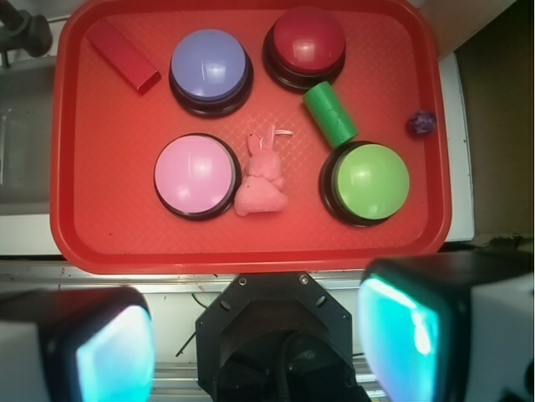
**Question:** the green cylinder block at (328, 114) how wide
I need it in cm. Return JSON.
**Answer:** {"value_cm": 2.8}

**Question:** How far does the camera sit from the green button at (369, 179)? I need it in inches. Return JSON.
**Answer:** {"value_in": 9.9}

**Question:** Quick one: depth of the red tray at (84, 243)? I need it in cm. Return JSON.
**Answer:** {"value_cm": 27.1}

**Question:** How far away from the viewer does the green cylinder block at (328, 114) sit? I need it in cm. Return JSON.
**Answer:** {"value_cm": 25.9}

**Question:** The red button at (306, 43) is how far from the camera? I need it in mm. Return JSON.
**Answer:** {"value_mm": 250}

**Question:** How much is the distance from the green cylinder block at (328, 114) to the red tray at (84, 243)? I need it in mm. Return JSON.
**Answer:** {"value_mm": 273}

